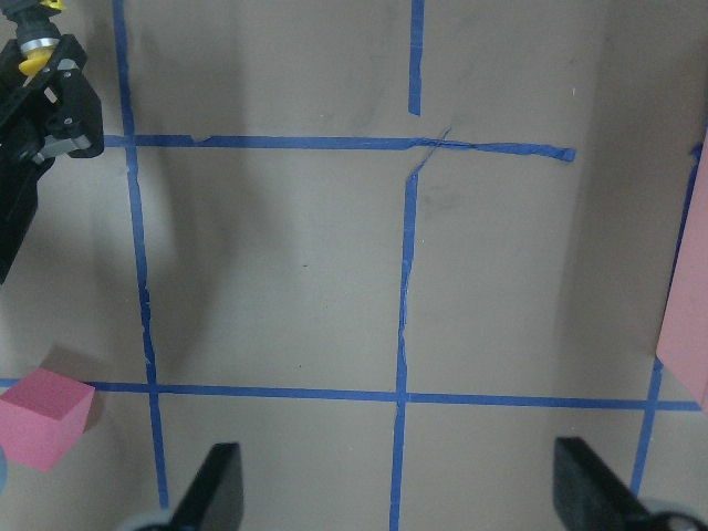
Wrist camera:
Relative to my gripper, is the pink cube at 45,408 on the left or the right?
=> left
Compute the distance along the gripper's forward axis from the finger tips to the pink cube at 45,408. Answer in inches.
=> 11 inches
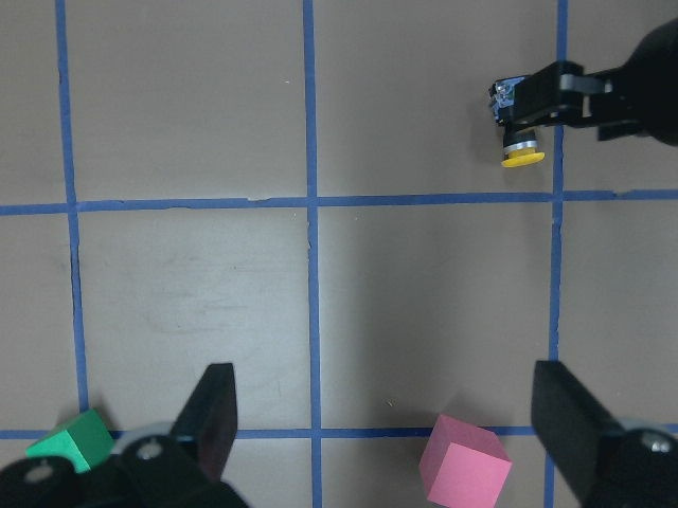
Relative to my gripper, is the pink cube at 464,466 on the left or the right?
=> right
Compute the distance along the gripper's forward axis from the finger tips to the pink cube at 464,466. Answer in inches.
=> 10 inches
